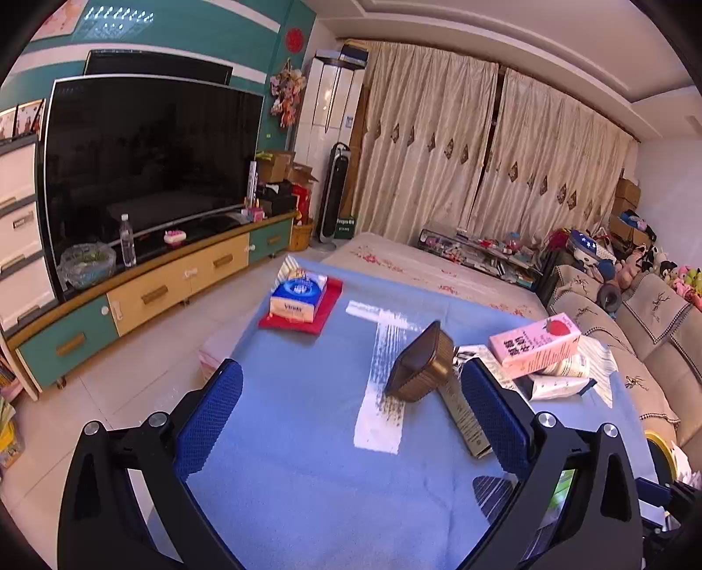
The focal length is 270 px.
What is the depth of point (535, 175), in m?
2.053
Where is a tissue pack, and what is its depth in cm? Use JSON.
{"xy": [298, 298], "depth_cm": 29.4}
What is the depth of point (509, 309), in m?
1.679
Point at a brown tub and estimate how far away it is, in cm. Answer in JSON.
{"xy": [420, 363], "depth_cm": 22.0}
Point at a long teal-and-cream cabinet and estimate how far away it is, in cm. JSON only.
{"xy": [145, 289], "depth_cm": 97.5}
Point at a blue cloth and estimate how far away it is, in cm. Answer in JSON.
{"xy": [307, 482], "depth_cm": 15.0}
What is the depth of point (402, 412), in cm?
22.1
